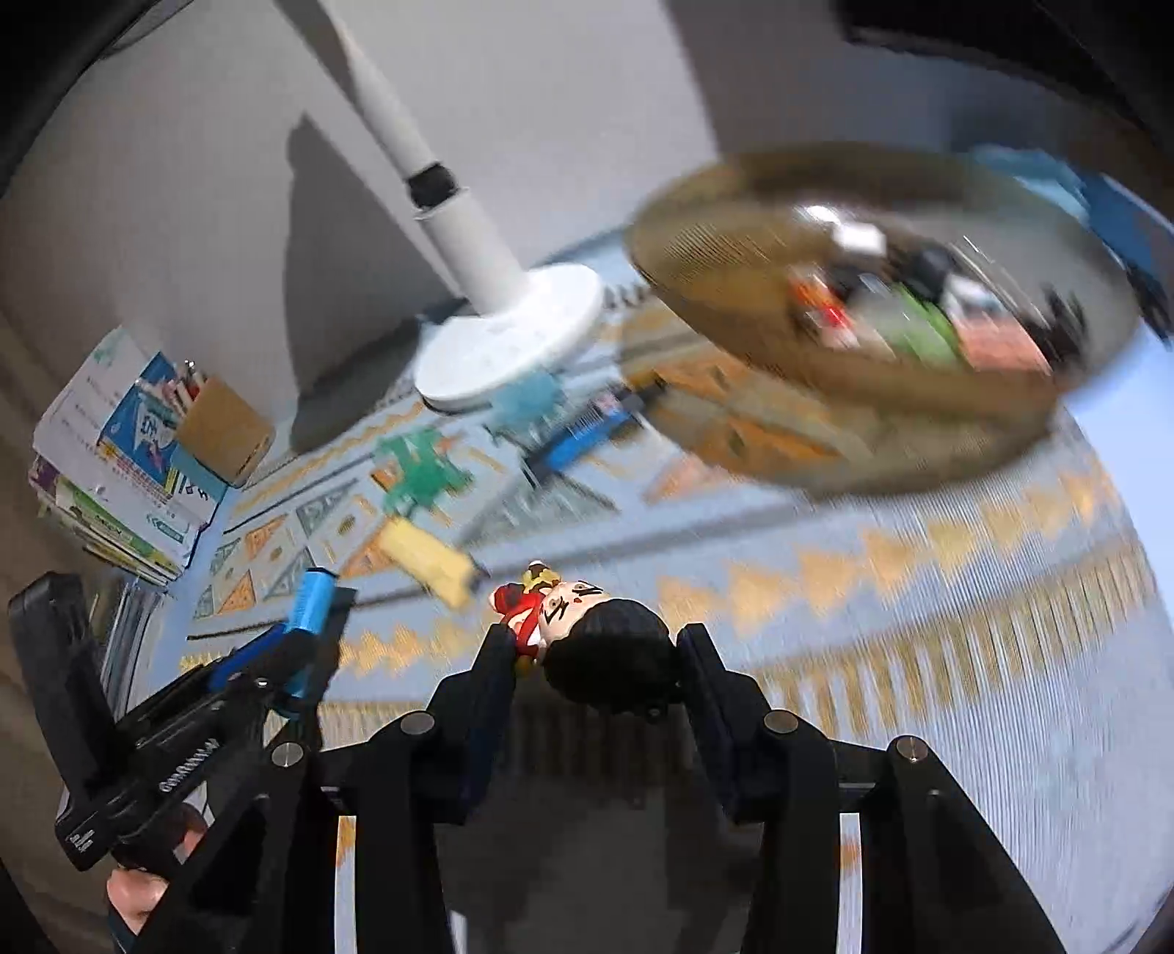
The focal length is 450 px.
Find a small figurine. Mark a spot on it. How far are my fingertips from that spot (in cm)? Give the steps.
Where the fingertips would meet: at (595, 642), depth ≈ 12.9 cm
Small figurine: at (605, 650), depth ≈ 11.1 cm
Forward = object depth - fingertip depth = 11.1 - 12.9 = -1.8 cm
Right of the fingertips ≈ 0.2 cm
Down from the fingertips ≈ -0.3 cm
Straight-line distance = sqrt(forward^2 + right^2 + down^2) = sqrt((-1.8)^2 + 0.2^2 + (-0.3)^2) = 1.8 cm
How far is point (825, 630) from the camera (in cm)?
13.5
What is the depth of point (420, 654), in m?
0.195
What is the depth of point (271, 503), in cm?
36.0
